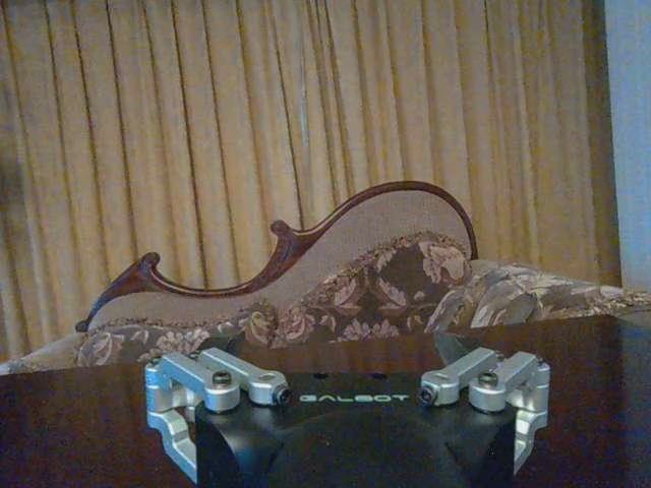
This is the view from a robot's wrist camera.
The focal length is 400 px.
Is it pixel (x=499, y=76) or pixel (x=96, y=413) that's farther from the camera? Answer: pixel (x=499, y=76)
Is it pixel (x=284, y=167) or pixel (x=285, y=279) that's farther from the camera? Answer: pixel (x=284, y=167)
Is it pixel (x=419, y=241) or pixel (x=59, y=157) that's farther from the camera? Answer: pixel (x=59, y=157)
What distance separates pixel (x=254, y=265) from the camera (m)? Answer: 2.21 metres
